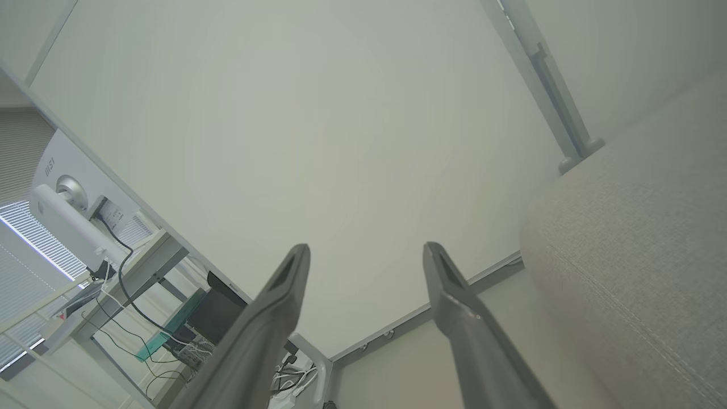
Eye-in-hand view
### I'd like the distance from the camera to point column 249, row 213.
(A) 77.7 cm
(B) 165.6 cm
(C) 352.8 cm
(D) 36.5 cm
(A)

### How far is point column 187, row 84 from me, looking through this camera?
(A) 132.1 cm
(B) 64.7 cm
(B)

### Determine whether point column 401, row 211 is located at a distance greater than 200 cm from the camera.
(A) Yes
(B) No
(B)

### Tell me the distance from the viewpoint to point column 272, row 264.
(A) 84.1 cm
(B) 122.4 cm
(A)

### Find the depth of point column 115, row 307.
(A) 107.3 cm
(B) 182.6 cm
(A)

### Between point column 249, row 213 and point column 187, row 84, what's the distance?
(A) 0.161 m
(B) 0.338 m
(B)

